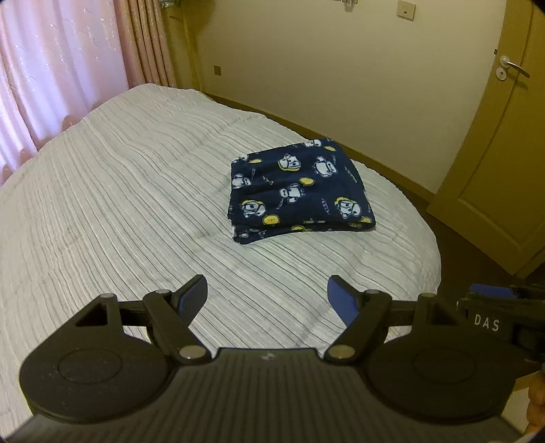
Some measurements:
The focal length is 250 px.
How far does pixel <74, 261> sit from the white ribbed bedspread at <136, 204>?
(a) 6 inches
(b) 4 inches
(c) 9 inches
(c) 9 inches
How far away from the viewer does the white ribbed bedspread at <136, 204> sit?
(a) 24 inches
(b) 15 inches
(a) 24 inches
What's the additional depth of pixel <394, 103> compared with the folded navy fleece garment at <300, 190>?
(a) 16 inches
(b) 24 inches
(b) 24 inches
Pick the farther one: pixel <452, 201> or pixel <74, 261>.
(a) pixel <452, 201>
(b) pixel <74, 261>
(a) pixel <452, 201>
